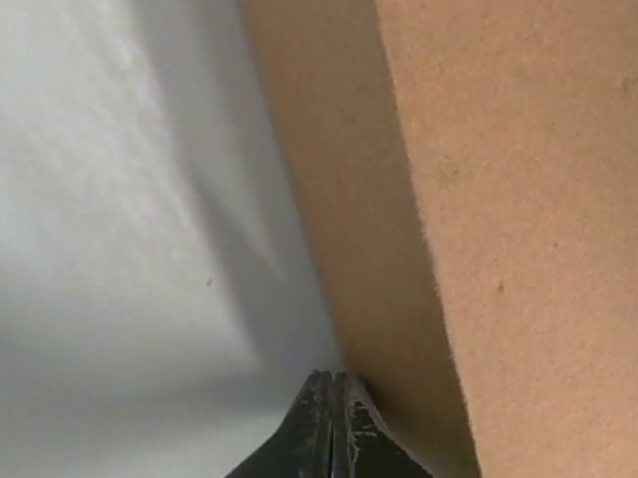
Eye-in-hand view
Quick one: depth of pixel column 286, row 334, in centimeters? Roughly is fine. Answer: 15cm
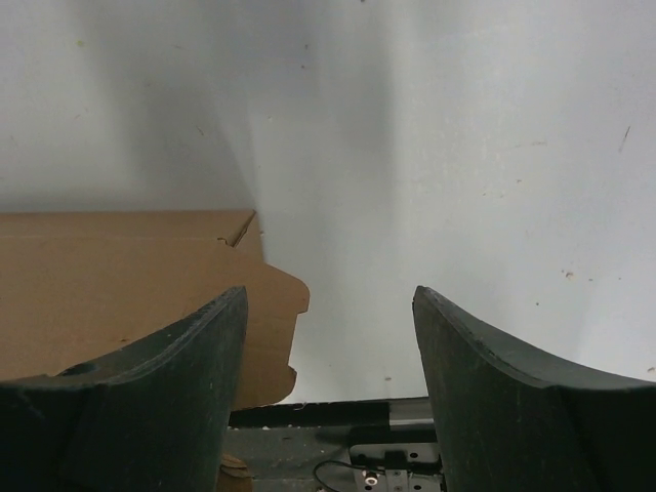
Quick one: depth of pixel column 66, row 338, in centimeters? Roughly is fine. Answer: 16cm
